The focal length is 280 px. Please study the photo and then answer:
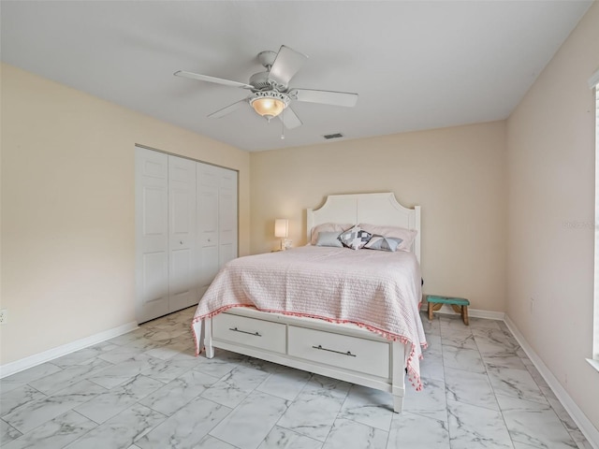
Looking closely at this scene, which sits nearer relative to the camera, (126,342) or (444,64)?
(444,64)

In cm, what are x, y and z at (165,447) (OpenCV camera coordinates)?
(-69, 114, 144)

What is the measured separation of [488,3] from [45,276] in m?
3.64

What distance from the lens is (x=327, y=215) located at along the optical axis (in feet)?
13.6

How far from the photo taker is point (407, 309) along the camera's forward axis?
1.75 meters

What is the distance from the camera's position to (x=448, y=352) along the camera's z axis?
8.18 feet

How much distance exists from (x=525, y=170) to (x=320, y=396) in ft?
8.61

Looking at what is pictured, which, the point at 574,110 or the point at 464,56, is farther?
the point at 464,56

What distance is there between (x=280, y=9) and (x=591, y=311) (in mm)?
2378

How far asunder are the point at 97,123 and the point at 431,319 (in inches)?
162

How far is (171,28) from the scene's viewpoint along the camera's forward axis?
1.77 metres

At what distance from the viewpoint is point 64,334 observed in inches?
97.4

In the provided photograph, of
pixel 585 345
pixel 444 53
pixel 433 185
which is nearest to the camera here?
pixel 585 345

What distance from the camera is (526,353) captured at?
2.43m

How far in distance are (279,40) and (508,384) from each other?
282cm

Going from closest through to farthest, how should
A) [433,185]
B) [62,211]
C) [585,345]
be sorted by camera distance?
[585,345], [62,211], [433,185]

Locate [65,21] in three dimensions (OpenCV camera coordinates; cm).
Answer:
(-141, -122, 170)

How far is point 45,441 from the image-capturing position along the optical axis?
1.48 m

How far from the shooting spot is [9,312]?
2.16m

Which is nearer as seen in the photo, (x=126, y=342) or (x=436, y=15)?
(x=436, y=15)

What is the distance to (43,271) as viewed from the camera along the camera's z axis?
92.4 inches

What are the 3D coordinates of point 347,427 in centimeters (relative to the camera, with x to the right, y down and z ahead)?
(27, 114, 158)

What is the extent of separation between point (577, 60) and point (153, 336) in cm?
396
